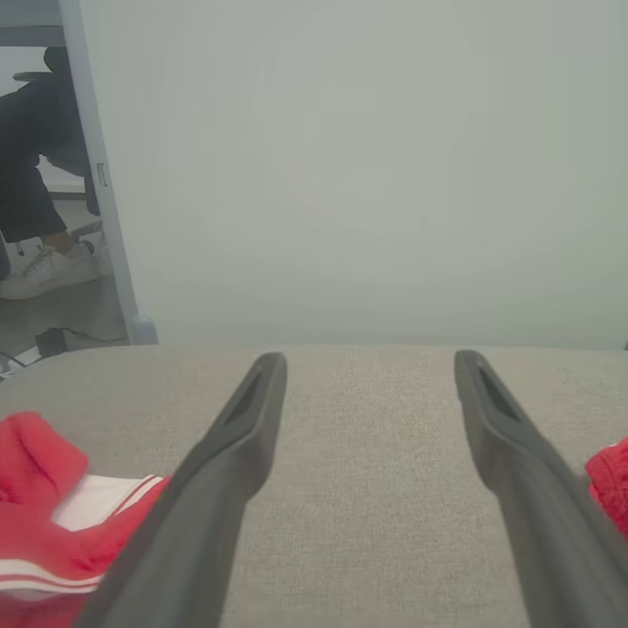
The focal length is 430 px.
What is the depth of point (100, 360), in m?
0.45
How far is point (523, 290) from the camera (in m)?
0.79
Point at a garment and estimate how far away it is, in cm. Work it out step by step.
Pixel: (17, 127)
Edges: (10, 93), (41, 234)
Size in the image = √((41 - 10)² + (234 - 93)²) = 144 px
Actual size ≈ 41.5 cm
Depth = focal length · actual size / size in the image = 430 · 41.5 / 144 = 123.9 cm
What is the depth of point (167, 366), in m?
0.43
